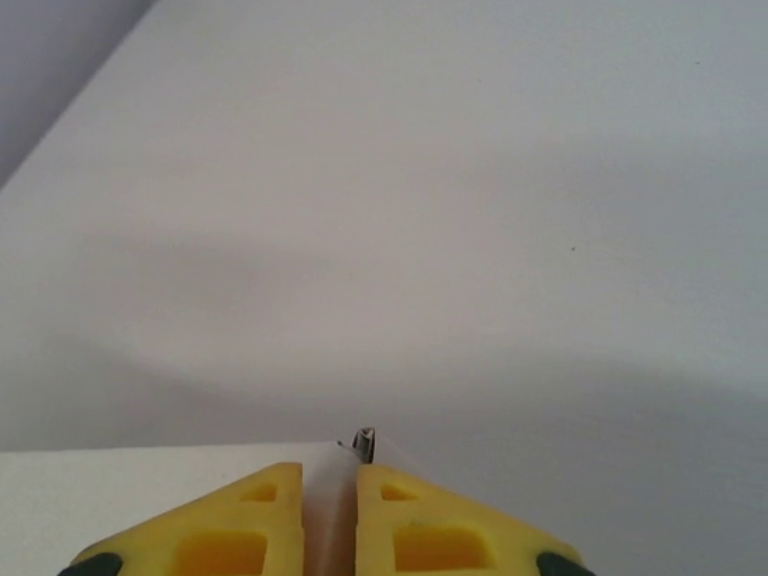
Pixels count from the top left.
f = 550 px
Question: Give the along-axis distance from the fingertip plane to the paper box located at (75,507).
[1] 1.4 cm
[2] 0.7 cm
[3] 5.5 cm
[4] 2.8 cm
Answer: [4]

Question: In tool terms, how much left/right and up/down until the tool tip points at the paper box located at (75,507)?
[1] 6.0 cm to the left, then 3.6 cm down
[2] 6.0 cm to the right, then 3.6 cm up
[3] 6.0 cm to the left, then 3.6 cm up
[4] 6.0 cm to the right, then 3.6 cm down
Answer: [1]

